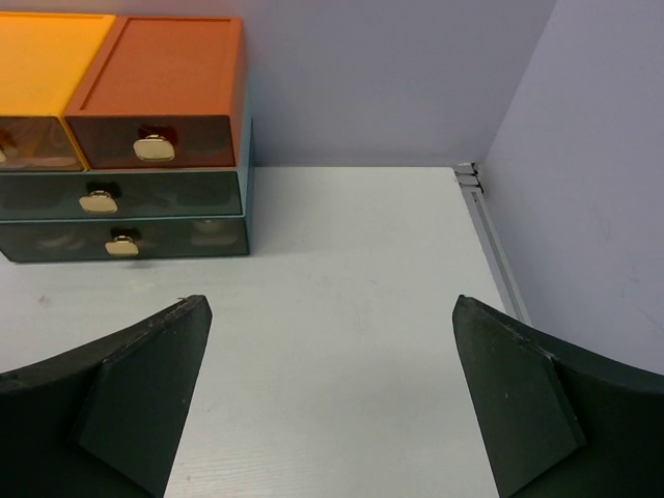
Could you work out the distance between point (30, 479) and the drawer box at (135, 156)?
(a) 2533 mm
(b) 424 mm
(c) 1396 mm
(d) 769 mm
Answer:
b
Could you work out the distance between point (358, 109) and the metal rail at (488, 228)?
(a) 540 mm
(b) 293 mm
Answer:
b
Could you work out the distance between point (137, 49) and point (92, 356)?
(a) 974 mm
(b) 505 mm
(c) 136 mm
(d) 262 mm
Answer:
b
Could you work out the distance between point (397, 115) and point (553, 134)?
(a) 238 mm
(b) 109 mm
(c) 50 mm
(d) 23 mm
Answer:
a
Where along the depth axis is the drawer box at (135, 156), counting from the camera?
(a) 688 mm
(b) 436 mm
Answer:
b
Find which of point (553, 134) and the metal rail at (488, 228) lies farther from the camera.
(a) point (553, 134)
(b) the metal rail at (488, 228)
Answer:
b
